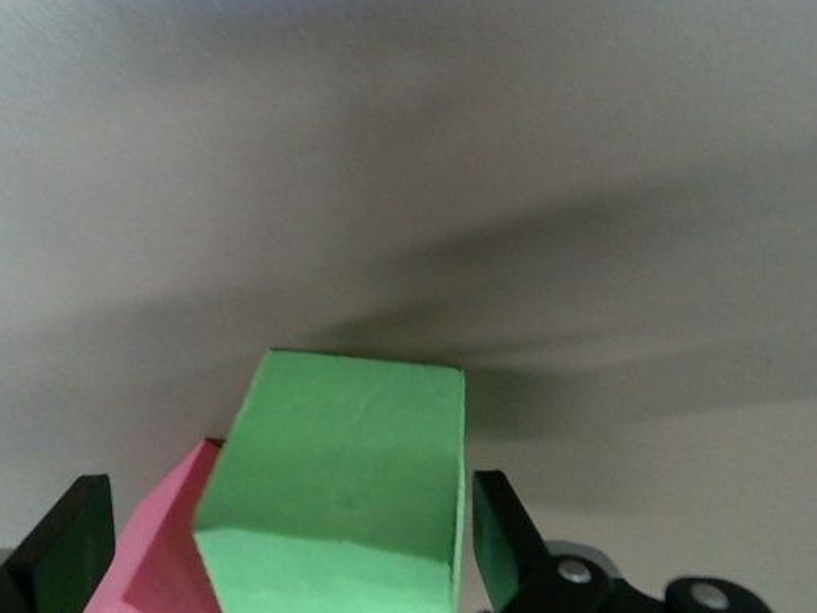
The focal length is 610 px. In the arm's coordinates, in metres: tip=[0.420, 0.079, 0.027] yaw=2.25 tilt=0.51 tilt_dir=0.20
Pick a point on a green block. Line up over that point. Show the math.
Green block: pixel (327, 528)
Where the gripper would land: (294, 480)
Gap right in the image ≈ 0.015 m
Gap up in the image ≈ 0.014 m, after correcting for the viewing angle (in raw pixels, the point is below the landing spot)
Image right, in the arm's axes = (cos(yaw), sin(yaw)) = (cos(2.25), sin(2.25)) = (-0.628, 0.778)
Image up, in the arm's axes = (-sin(yaw), cos(yaw)) = (-0.778, -0.628)
Move = gap right × image right + gap up × image up = 0.015 × (-0.628, 0.778) + 0.014 × (-0.778, -0.628) = (-0.020, 0.003) m
Goal = tip + move = (0.420, 0.079) + (-0.020, 0.003) = (0.400, 0.082) m
Length of the move = √((-0.020)² + 0.003²) = 0.02022 m
Lined up before moving (within 0.02 m)? 0.02022 ≥ 0.02, so no
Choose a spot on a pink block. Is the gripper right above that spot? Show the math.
Pink block: pixel (157, 591)
Where the gripper would land: (294, 480)
Gap right in the image ≈ -0.040 m
Gap up in the image ≈ -0.043 m
Image right, in the arm's axes = (cos(yaw), sin(yaw)) = (cos(2.25), sin(2.25)) = (-0.628, 0.778)
Image up, in the arm's axes = (-sin(yaw), cos(yaw)) = (-0.778, -0.628)
Move = gap right × image right + gap up × image up = -0.040 × (-0.628, 0.778) + (-0.043) × (-0.778, -0.628) = (0.059, -0.004) m
Goal = tip + move = (0.420, 0.079) + (0.059, -0.004) = (0.479, 0.075) m
Length of the move = √(0.059² + (-0.004)²) = 0.059 m
Lined up (within 0.02 m)? 0.059 ≥ 0.02, so no
